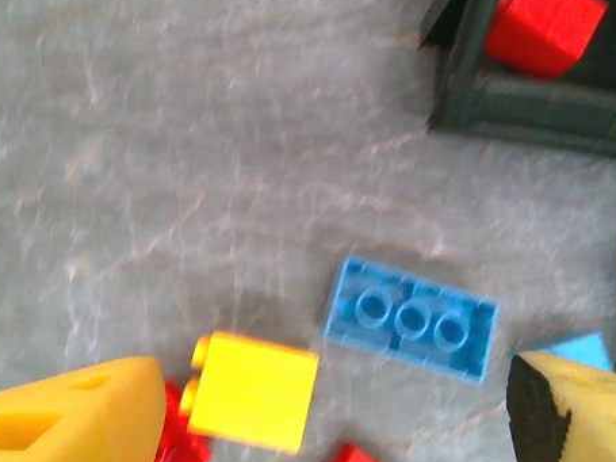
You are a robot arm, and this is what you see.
### Sweeping a vertical line from the image's left edge toward its right, would it reach the long blue brick at (386,310) before the red lego at (548,16)?
yes

### Suppose a toss meant for the yellow brick at (251,396) hit the long blue brick at (386,310) instead. Did it go wide to the right or left of the target, as seen by the camera?
right

### If the image is rotated 180 degrees, which side of the yellow brick at (251,396) does the red lego at (548,16) end up on: right or left?
left

